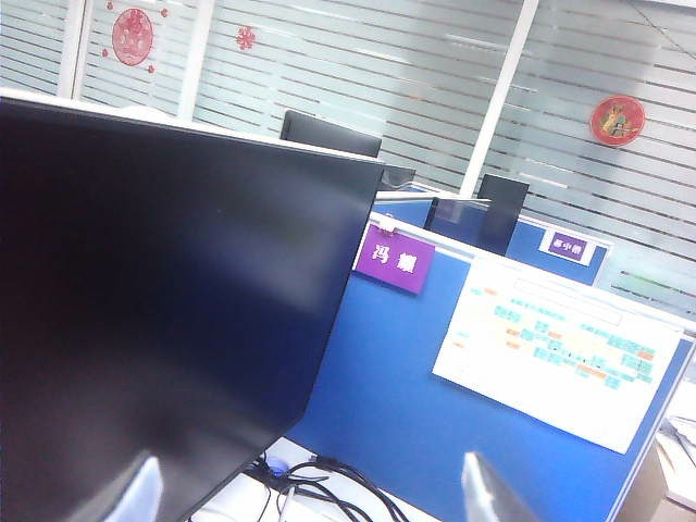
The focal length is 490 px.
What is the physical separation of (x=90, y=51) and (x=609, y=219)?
8.872 feet

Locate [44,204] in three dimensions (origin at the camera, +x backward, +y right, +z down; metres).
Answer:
(-0.213, -0.134, -0.025)

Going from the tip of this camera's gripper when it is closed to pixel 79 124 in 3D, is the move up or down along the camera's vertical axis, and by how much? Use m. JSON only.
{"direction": "up", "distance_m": 0.097}

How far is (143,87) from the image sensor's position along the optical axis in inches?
101.98

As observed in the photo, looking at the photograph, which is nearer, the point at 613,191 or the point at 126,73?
the point at 613,191

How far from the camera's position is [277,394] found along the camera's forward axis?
1.772ft

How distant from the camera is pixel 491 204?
158.3cm

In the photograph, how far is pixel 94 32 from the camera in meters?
2.664

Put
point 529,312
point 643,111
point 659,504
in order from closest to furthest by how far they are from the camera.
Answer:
point 529,312 → point 659,504 → point 643,111

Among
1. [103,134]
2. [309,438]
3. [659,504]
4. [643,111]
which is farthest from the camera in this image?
[643,111]

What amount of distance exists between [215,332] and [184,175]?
139mm

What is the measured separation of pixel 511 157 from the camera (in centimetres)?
189.9

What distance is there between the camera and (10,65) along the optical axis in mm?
2812

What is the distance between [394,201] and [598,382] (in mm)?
470

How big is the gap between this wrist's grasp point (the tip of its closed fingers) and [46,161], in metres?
0.182

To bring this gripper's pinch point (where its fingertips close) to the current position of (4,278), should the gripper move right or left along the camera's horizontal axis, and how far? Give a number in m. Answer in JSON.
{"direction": "left", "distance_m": 0.139}

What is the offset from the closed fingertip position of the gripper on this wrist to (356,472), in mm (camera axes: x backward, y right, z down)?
(-777, 7, 332)

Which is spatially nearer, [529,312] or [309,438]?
[529,312]

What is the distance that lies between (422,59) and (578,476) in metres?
1.698

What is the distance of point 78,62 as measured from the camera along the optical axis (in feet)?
8.668

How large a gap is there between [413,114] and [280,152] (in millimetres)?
1780

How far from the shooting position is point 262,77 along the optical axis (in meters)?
2.319

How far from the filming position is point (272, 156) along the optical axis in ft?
1.172

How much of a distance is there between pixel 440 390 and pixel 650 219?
52.88 inches

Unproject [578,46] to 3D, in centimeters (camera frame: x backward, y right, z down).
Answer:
(-175.7, 78.1, -76.5)

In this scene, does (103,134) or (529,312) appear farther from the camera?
(529,312)

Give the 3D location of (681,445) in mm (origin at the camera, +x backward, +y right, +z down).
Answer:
(-1630, 1069, 604)
